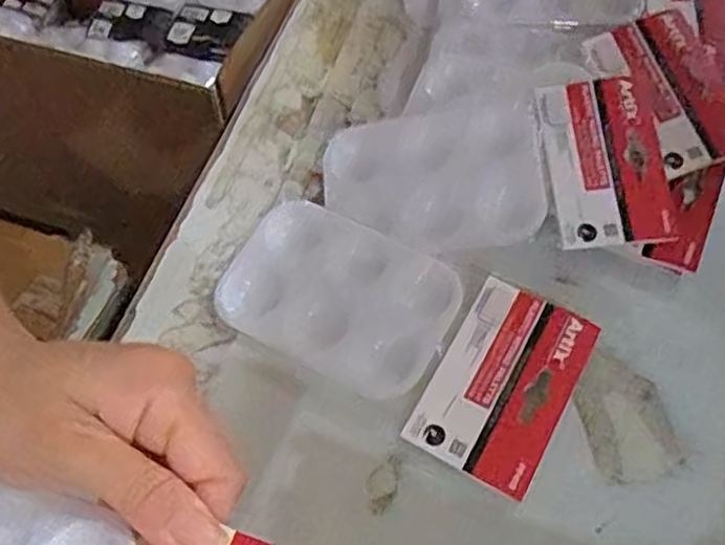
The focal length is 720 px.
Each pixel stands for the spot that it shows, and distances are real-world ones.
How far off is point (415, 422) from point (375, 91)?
0.249 m

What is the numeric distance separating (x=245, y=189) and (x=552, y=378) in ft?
0.720

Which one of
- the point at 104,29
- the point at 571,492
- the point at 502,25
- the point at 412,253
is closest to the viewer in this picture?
the point at 571,492

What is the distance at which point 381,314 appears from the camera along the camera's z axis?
378mm

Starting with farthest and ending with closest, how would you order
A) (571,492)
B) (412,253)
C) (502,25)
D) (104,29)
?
(104,29)
(502,25)
(412,253)
(571,492)

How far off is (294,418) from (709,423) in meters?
0.208

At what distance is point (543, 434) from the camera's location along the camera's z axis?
353 mm

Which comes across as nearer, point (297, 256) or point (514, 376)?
point (514, 376)

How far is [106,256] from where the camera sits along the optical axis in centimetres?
60.9

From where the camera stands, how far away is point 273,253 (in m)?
0.406

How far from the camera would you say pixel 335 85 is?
50.3 cm

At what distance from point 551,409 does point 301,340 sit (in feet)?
0.434

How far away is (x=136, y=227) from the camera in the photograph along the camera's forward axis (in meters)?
0.600

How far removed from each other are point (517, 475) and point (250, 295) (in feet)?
0.550

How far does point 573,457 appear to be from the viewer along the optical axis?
349 mm

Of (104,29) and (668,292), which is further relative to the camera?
(104,29)

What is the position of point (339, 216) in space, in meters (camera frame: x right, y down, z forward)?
(-0.013, -0.032, 0.408)

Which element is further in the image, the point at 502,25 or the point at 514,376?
the point at 502,25

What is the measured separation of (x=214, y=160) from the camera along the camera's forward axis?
1.531 feet

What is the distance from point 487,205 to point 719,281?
0.141m

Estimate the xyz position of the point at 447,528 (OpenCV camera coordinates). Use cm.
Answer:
(4.0, 11.9, 33.3)

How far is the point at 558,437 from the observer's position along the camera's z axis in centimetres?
35.4

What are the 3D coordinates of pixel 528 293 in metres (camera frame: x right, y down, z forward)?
(0.089, 0.011, 0.383)
